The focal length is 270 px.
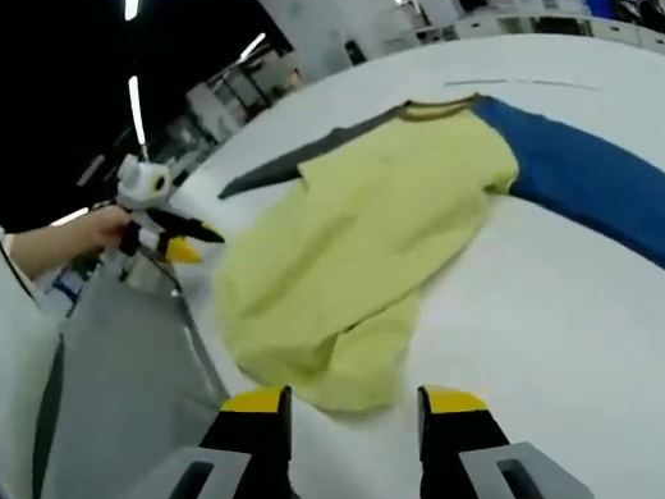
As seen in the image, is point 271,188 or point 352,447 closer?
point 352,447

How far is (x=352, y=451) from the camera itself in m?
0.123

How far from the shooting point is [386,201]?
0.230m

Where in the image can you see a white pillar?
[320, 13]

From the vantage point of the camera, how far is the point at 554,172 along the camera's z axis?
16.3 cm

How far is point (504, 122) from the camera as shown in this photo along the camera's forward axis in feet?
0.789

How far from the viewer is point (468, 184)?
0.184 m

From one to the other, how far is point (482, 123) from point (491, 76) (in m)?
0.231

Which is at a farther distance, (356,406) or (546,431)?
(356,406)

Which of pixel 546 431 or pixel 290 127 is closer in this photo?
pixel 546 431

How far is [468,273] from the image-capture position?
161 mm

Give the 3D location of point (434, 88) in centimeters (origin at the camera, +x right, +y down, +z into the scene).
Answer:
(18.3, -30.8, 42.3)

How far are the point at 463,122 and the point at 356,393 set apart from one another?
0.313 meters

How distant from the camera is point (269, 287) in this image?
0.250 metres

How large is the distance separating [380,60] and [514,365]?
1.270 metres

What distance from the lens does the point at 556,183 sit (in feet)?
0.510

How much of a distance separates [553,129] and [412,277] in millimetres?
232

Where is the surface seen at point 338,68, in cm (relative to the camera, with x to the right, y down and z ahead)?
(2.3, -204.2, 256.9)
